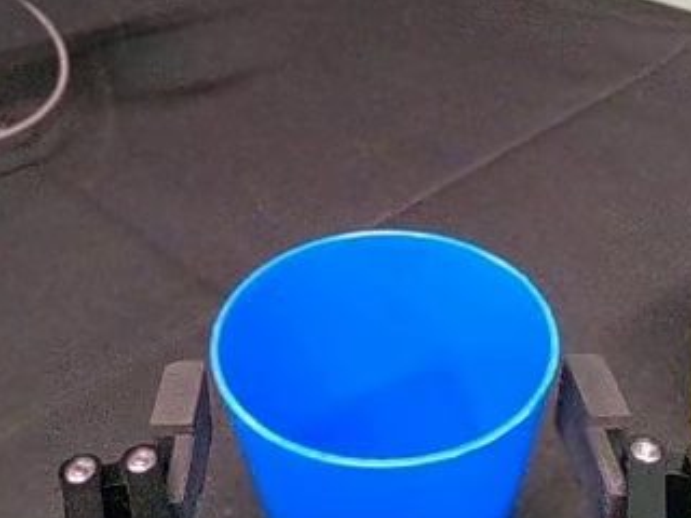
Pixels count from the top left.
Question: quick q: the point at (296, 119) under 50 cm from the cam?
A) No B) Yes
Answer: B)

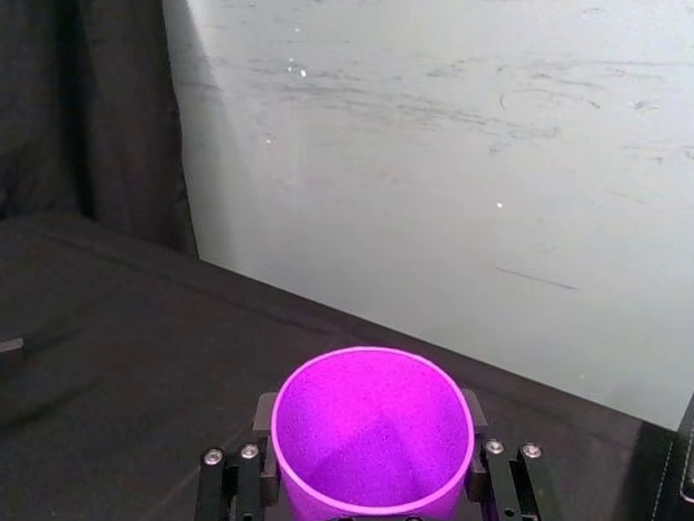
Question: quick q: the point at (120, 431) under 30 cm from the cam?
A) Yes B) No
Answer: B)

